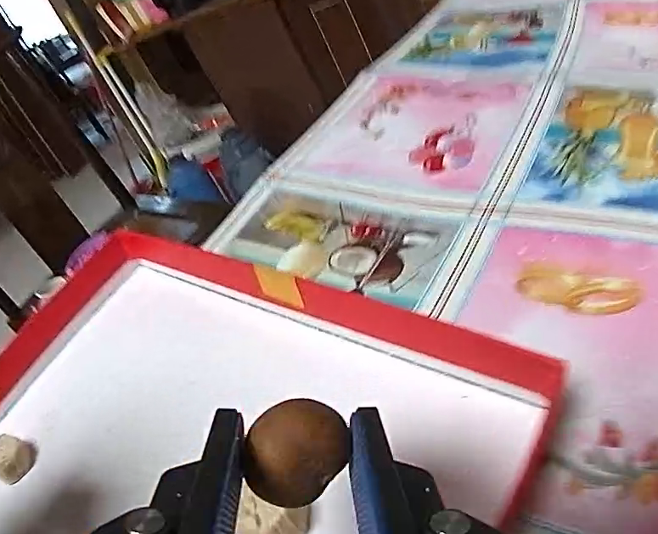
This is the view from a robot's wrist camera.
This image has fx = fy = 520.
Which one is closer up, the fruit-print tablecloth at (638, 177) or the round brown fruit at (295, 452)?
the round brown fruit
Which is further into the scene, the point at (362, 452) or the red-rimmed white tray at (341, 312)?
the red-rimmed white tray at (341, 312)
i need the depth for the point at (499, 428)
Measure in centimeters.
approx. 16.3 cm
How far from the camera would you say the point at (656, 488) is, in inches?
approx. 5.1 in
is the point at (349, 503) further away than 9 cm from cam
yep
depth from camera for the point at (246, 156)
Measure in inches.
approx. 63.7 in
